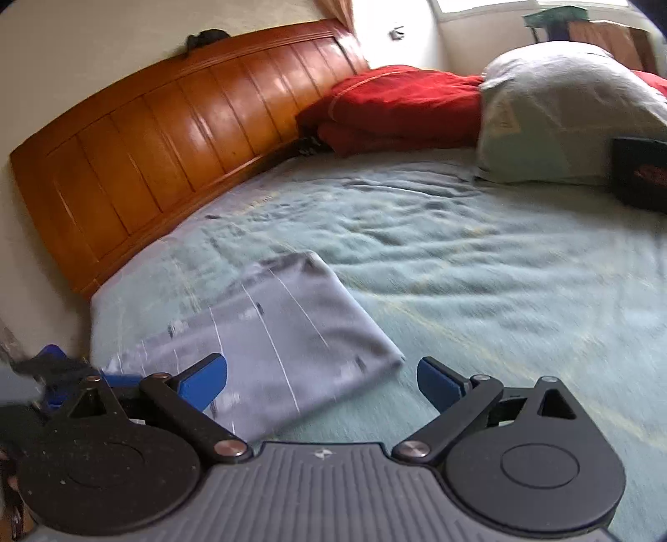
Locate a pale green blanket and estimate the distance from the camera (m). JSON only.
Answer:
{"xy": [479, 292], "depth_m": 0.248}

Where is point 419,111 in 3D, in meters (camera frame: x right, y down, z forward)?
(0.215, -0.391, 0.593)

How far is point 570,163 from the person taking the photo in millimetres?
310

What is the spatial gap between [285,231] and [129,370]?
31.5cm

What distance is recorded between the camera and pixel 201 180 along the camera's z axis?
909mm

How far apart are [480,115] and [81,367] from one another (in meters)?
0.751

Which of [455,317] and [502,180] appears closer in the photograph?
[455,317]

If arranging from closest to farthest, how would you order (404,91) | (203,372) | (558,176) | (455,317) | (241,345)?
1. (203,372)
2. (455,317)
3. (241,345)
4. (558,176)
5. (404,91)

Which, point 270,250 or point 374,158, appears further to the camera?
point 374,158

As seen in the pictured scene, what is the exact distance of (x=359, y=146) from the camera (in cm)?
77.4

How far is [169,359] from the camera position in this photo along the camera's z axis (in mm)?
288

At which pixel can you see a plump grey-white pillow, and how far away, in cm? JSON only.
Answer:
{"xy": [563, 112], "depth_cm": 30.3}

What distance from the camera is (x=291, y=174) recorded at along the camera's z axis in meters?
0.864

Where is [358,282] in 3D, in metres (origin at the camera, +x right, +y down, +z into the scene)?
(0.036, -0.004, 0.318)

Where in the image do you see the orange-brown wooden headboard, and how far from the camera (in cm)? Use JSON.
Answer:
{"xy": [166, 137], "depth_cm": 80.8}

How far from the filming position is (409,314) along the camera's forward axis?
256 mm

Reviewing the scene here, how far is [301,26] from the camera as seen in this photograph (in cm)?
98.9

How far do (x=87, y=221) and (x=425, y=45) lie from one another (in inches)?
87.54

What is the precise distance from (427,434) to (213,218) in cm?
79.9

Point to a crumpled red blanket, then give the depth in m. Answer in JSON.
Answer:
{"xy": [395, 109], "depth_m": 0.633}

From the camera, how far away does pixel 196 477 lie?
0.048 meters
